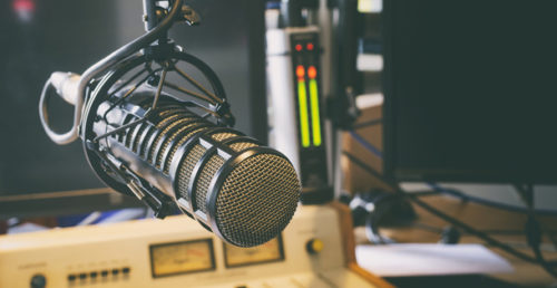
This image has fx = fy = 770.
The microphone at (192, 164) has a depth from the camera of 574 mm.
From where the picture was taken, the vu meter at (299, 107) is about 981 mm away.
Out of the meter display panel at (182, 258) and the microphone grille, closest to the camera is the microphone grille.
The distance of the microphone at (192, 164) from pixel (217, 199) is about 43 mm.
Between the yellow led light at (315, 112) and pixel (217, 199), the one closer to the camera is pixel (217, 199).
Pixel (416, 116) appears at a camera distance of 1022 mm.
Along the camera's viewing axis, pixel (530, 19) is 961 mm out.
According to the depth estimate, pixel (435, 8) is 1002 mm from the camera.
